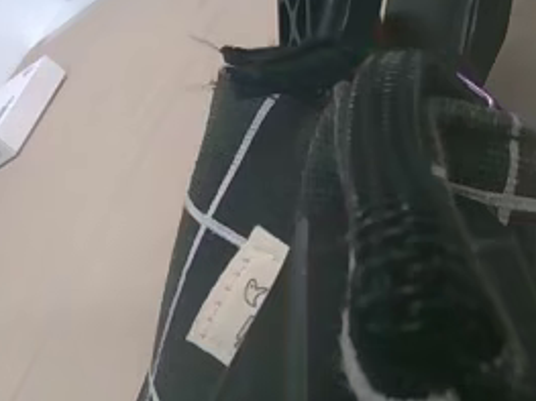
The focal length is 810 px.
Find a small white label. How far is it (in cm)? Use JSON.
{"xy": [241, 290], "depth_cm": 12.7}
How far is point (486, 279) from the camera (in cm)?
6.4
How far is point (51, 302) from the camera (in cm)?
33.9
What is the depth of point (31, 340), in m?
0.326
